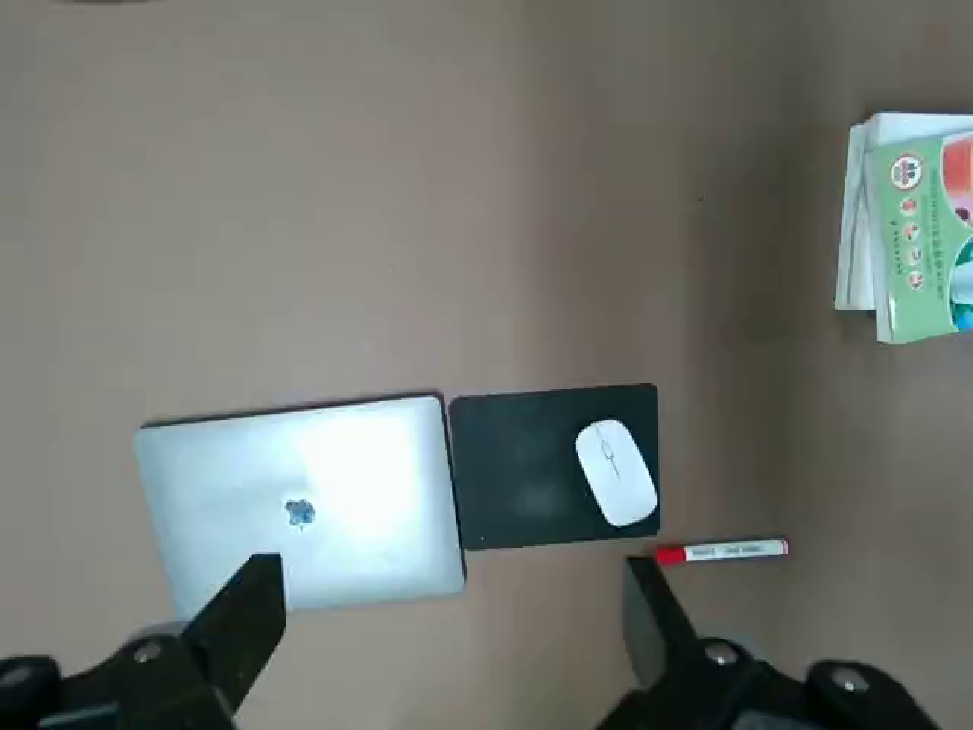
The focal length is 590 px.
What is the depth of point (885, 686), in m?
0.09
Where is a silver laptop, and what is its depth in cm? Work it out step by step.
Position in the image: (342, 487)
Edge pixels: (153, 526), (452, 493)
Apparent span = sqrt((452 - 153)^2 + (526 - 493)^2) = 301 px
Physical span: about 30.7 cm
Distance from the camera = focal length * physical span / apparent span = 590 * 30.7 / 301 = 60.2 cm
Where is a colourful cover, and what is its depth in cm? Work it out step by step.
Position in the image: (920, 178)
Edge pixels: (919, 140), (919, 338)
Apparent span = 338 - 140 = 198 px
Physical span: about 17.4 cm
Distance from the camera = focal length * physical span / apparent span = 590 * 17.4 / 198 = 51.8 cm
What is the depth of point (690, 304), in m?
0.57
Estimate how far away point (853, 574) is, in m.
0.63
